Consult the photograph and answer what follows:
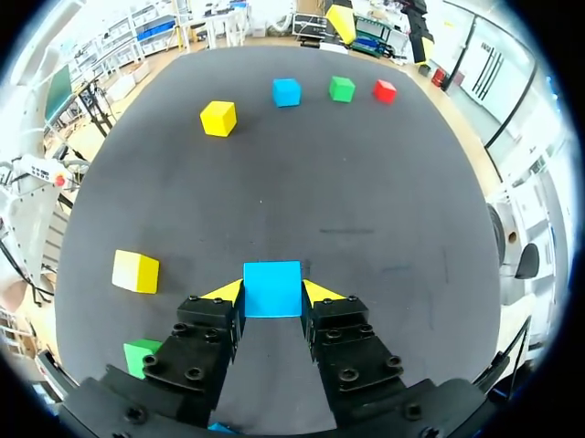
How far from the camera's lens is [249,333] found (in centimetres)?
12.5

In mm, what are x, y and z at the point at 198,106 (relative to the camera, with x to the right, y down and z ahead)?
(-118, -155, 235)

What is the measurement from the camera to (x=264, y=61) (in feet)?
1.011

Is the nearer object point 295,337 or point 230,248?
point 295,337

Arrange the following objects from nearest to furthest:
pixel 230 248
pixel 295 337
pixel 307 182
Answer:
pixel 295 337 → pixel 230 248 → pixel 307 182

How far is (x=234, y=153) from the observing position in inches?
7.71

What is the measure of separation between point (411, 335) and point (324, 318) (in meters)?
0.145

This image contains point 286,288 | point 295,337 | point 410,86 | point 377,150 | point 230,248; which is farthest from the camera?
point 410,86

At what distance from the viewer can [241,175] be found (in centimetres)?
18.4

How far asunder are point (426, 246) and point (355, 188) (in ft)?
0.338

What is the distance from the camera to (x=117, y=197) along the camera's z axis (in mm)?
169

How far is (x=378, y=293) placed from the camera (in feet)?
0.460

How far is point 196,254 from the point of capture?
0.150 metres

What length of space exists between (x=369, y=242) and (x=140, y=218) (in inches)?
8.84

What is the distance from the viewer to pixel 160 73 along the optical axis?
1.010 feet

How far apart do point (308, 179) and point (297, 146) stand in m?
0.045

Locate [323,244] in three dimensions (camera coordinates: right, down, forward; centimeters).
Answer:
(3.7, 2.7, 15.8)

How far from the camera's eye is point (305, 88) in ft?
0.857

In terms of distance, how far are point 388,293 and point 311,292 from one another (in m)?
0.106

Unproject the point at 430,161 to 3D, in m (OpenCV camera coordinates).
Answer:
(0.220, -0.075, 0.212)

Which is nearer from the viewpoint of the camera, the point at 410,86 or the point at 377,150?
the point at 377,150

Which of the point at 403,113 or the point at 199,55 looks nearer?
the point at 403,113

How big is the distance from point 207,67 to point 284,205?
356 millimetres
